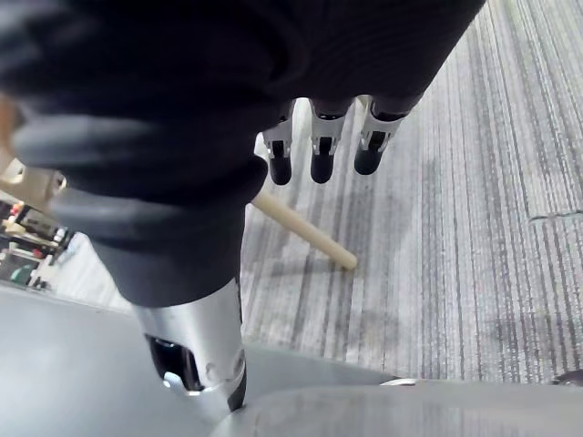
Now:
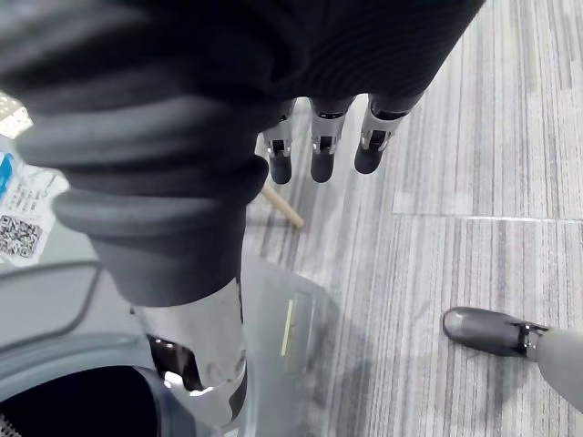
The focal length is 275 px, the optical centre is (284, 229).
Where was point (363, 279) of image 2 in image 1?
[498, 367]
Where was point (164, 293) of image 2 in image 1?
on the gripper
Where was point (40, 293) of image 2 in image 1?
out of view
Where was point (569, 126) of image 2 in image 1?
out of view
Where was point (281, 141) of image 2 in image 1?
on the gripper
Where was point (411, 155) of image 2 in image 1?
[540, 103]
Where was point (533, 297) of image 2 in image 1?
out of view
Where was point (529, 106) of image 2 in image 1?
out of view
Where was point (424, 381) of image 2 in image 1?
out of view
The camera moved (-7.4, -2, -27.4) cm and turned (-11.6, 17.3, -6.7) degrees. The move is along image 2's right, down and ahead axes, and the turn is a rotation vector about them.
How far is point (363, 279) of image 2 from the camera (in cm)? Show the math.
In image 1: (498, 367)
Lens distortion: small
With the camera's turn undone = (498, 367) rotated by (11.6, -17.3, 6.7) degrees = (367, 303)
Disparity in y = 303 - 279 = 24 px
Pixels from centre = 303 - 229 = 74 px
Depth = (focal length * move down - pixels from centre * move ahead) / disparity = (275 * (-2) - 74 * (-27.4)) / 24 = (-550 - (-2027.6)) / 24 = 1477.6 / 24 = 61.6 cm
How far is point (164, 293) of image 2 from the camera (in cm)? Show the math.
In image 1: it moves with the camera, so can't triangulate
Depth by eye: about 6.3 cm
